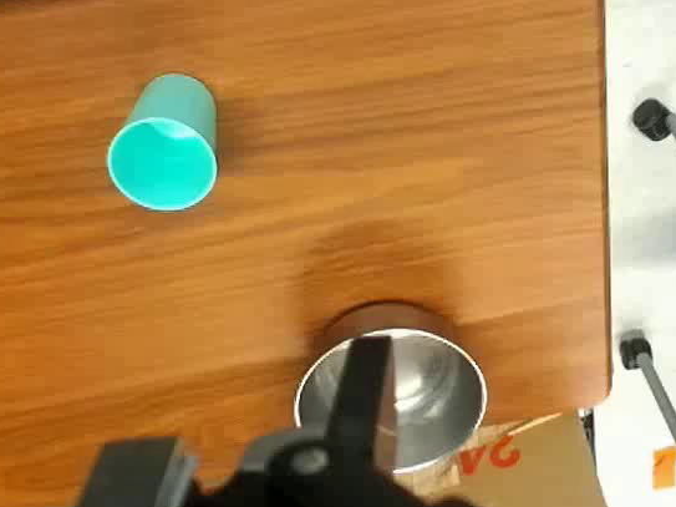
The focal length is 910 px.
Input: What is the depth value of the metal bowl located at (440, 396)?
Output: 0.601 m
Input: If I'm looking through this camera, how far away is the surface at (80, 450)?
Output: 0.634 m
Input: Do you think the cup located at (168, 145) or the surface at (10, 493) is closer to the camera?
Output: the cup located at (168, 145)
